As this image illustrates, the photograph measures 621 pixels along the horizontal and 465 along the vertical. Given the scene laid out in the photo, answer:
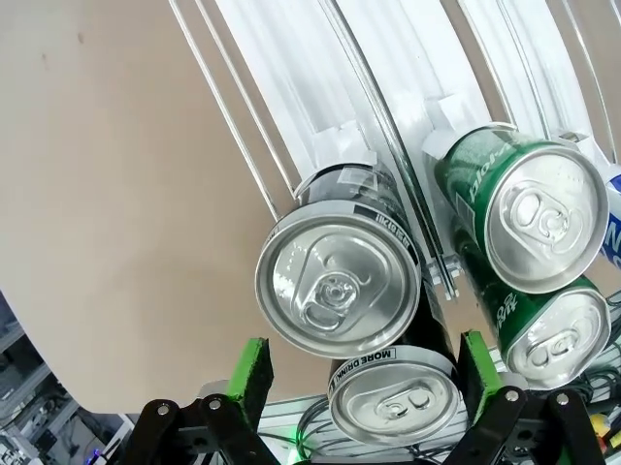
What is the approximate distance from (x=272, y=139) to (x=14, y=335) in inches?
84.95

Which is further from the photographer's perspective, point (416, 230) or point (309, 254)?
point (416, 230)

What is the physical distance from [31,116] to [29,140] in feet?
0.088

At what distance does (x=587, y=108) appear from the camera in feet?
0.627

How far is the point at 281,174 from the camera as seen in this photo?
0.827ft

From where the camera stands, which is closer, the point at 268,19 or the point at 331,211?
the point at 331,211

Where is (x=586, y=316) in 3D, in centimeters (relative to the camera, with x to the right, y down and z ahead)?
(10.8, 3.1, 10.5)

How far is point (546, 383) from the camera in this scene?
11.9 centimetres

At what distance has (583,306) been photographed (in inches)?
4.11

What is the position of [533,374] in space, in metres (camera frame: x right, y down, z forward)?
(0.093, 0.058, 0.118)

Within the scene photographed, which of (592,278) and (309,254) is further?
(592,278)

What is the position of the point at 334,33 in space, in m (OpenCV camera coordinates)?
(0.016, -0.133, 0.203)

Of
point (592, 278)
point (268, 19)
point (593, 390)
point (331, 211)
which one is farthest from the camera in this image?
point (593, 390)

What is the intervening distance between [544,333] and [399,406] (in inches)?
2.55

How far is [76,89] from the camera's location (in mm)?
251

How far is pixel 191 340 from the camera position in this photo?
1.075 ft

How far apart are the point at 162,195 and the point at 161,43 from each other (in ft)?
0.411

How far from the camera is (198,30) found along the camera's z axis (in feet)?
0.724

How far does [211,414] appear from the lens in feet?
0.303

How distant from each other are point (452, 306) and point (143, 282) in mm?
282

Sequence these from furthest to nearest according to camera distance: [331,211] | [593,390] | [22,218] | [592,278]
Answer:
[593,390], [22,218], [592,278], [331,211]

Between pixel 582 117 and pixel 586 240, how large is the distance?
0.163m

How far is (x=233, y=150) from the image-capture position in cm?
25.1
